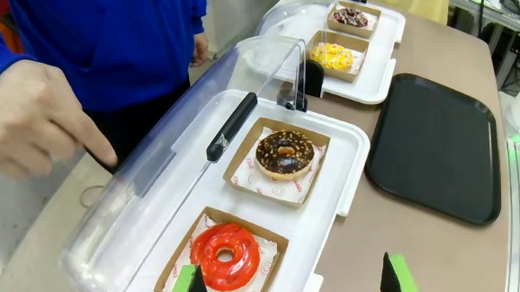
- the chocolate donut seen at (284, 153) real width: 0.091 m
